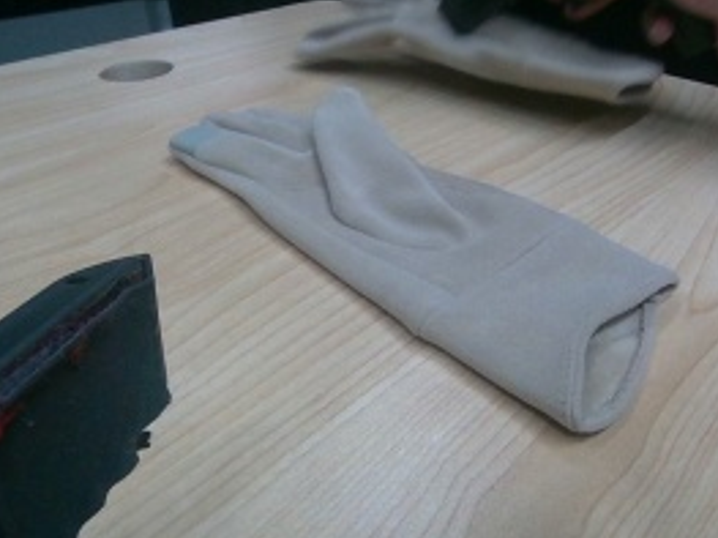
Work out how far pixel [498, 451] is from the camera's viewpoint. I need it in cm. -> 15.5 centimeters.
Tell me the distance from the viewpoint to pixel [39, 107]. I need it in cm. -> 37.1 centimeters.
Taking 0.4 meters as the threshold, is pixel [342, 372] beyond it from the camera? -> No.
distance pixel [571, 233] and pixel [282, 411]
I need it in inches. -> 5.4 inches.
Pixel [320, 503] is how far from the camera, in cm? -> 14.6 centimeters.
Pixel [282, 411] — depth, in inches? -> 6.7 inches.
